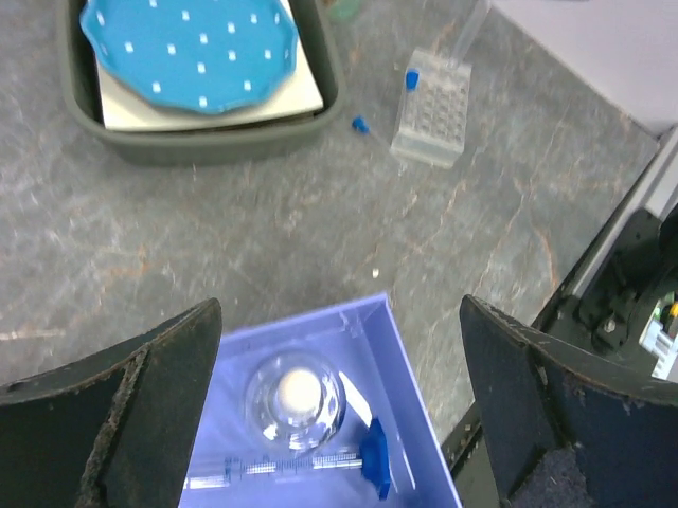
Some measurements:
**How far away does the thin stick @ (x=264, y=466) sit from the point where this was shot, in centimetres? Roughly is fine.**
33 centimetres

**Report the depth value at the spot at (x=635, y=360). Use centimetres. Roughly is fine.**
43 centimetres

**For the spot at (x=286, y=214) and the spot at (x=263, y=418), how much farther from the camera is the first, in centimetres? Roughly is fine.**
13 centimetres

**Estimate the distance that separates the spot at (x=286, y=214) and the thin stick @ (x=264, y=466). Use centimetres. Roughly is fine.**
23 centimetres

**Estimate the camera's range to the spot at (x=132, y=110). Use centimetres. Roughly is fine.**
39 centimetres

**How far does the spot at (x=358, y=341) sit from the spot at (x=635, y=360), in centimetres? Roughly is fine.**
30 centimetres

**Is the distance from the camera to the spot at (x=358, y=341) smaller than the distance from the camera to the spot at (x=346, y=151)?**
yes

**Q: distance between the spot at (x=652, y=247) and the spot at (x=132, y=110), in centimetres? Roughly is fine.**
54 centimetres

